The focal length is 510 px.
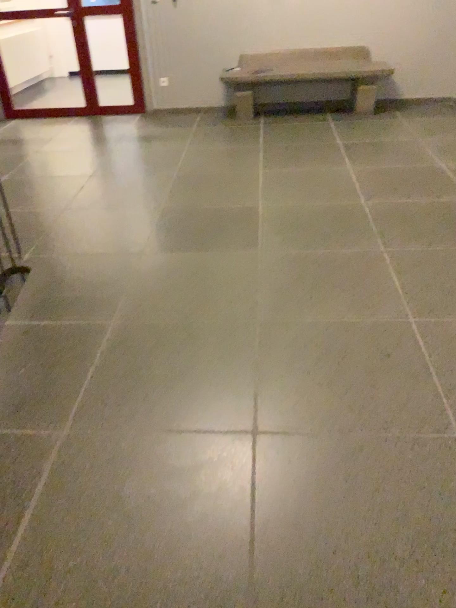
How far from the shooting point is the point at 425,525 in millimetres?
1457

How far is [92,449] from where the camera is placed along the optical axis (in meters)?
1.75

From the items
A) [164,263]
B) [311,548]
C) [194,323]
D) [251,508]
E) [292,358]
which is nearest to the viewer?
[311,548]

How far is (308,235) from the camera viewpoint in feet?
10.0

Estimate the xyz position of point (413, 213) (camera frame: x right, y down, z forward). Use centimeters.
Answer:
(118, -53, 320)

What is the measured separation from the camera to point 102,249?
3.04 m

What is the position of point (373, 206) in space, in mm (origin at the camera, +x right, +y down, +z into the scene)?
(966, -601, 3359)

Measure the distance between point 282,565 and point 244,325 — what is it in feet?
3.69

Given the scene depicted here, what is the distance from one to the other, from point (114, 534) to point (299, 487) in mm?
573

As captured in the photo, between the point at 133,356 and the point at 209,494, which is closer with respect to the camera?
the point at 209,494

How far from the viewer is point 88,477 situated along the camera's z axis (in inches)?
65.2

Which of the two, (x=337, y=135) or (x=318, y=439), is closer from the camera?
(x=318, y=439)

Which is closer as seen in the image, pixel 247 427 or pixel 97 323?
pixel 247 427

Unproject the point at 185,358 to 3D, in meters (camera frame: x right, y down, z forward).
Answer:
(-0.18, 0.26, 2.14)

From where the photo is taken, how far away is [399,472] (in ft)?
5.27

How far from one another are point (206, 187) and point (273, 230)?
89 centimetres

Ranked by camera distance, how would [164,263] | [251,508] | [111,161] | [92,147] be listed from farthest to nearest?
[92,147], [111,161], [164,263], [251,508]

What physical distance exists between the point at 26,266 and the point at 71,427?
4.63ft

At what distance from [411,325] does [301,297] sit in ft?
1.72

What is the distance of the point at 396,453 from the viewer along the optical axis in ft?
5.49

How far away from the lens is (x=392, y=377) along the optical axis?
1984 millimetres

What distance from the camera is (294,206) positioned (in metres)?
3.43

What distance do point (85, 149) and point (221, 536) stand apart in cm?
413
